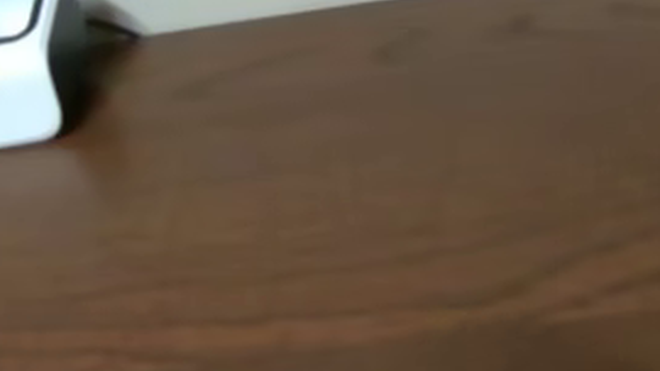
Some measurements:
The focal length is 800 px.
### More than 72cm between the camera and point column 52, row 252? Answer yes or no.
no

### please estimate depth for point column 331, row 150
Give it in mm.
442mm

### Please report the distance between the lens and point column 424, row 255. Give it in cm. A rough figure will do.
36cm

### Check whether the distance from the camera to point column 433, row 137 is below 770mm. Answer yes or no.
yes

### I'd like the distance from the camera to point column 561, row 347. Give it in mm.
300mm

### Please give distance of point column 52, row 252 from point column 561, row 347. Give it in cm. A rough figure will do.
25cm

